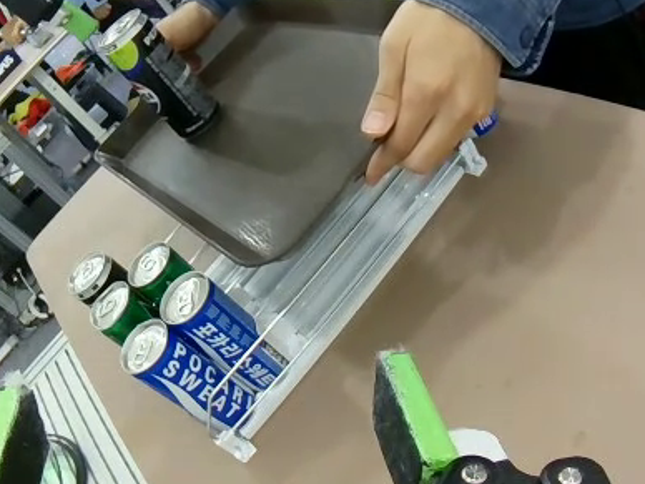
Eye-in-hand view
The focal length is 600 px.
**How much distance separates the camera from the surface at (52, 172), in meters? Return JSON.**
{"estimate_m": 2.68}

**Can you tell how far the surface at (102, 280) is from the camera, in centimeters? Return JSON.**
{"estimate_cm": 58}

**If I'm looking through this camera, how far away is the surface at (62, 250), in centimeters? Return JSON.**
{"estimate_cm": 97}

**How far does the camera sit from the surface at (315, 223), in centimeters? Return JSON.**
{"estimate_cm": 45}

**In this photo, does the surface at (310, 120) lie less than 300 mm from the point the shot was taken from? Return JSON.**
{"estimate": false}

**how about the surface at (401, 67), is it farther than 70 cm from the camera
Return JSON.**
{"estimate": false}

